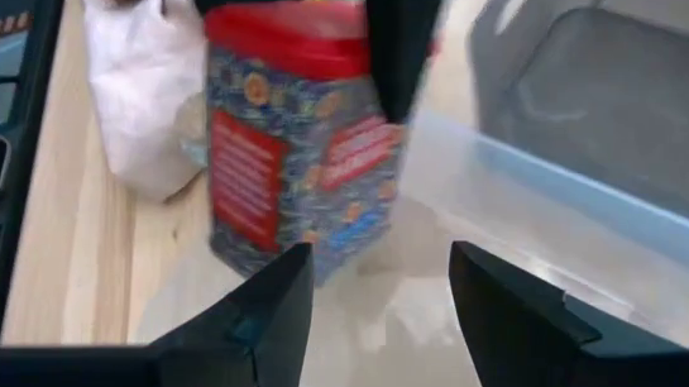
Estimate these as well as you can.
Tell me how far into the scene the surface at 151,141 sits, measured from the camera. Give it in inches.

9.7 in, roughly.

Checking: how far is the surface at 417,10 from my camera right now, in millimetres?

Looks like 92 mm.

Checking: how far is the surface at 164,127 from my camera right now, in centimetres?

About 24.8 cm.

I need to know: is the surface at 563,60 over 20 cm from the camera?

yes

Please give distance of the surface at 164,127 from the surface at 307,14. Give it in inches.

Close to 6.8 in.

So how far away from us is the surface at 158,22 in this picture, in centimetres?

The surface at 158,22 sits about 30.1 cm away.

